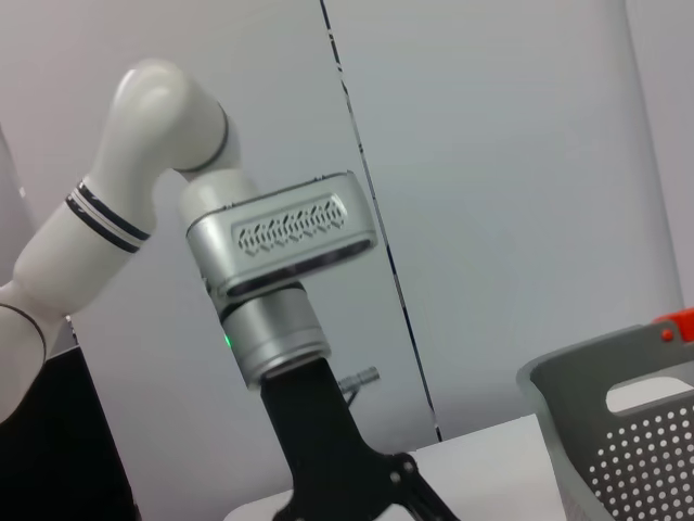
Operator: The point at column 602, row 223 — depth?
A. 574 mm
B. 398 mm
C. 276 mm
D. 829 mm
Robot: D.
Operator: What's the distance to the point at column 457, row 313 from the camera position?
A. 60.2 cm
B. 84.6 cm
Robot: B.
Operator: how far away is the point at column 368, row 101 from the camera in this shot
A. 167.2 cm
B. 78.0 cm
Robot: B.
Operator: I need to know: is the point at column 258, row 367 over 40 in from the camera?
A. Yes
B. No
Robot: B.
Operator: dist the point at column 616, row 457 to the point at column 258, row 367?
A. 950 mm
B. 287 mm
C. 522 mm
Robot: B.
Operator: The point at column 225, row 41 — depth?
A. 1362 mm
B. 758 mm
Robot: B.
